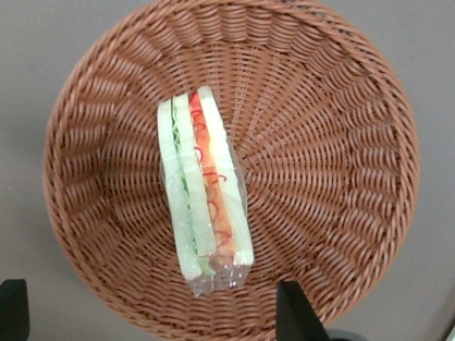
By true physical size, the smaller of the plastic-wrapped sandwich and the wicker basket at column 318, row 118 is the plastic-wrapped sandwich.
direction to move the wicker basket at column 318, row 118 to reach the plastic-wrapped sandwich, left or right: left
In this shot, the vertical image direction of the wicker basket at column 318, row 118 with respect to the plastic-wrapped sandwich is up.
